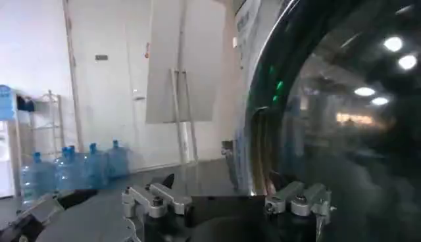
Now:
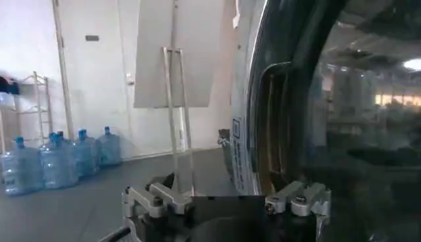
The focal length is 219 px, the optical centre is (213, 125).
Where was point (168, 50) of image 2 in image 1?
[175, 72]
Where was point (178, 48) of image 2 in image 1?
[184, 69]
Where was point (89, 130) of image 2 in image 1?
[99, 144]
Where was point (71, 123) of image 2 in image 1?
[81, 137]
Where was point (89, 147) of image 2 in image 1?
[99, 160]
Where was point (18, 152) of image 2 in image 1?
[35, 166]
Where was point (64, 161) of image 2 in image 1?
[77, 174]
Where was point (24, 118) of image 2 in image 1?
[38, 133]
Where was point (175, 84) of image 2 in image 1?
[182, 101]
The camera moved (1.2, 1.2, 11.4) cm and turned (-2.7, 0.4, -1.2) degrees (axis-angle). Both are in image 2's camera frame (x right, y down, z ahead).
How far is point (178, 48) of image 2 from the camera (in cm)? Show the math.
Same point in image 1: (184, 69)
Lens distortion: small
Corrected for the turn = (184, 69) rotated by (2.7, -0.4, 1.2) degrees = (183, 57)
Disparity in y = 57 - 48 = 9 px, too small to triangulate
Estimated depth ~ 116.0 cm
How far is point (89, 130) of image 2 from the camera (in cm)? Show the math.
Same point in image 1: (99, 144)
Lens distortion: small
Corrected for the turn = (99, 144) rotated by (2.7, -0.4, 1.2) degrees = (97, 131)
Disparity in x = 97 - 89 = 8 px, too small to triangulate
Estimated depth ~ 214.9 cm
